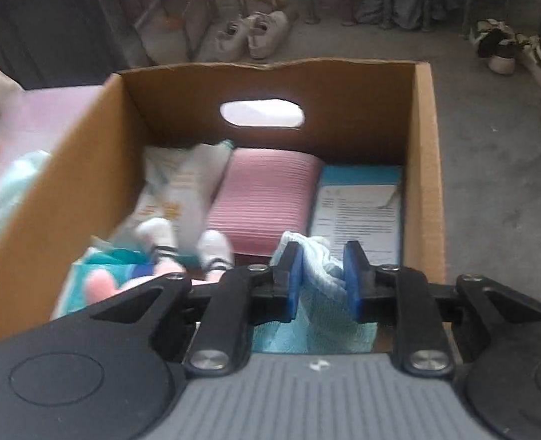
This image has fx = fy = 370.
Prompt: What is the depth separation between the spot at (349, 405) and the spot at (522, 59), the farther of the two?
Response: Looks like 36.2 inches.

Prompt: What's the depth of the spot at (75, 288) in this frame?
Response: About 10.3 inches.

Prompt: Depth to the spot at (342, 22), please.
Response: 51.1 inches or so.

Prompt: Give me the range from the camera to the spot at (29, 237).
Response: Somewhere near 9.2 inches.

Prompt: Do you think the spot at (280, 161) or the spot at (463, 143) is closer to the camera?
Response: The spot at (280, 161).

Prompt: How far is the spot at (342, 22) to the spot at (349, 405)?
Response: Around 59.2 inches, point to point.

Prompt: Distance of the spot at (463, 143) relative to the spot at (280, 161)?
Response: Roughly 30.9 inches in a straight line.

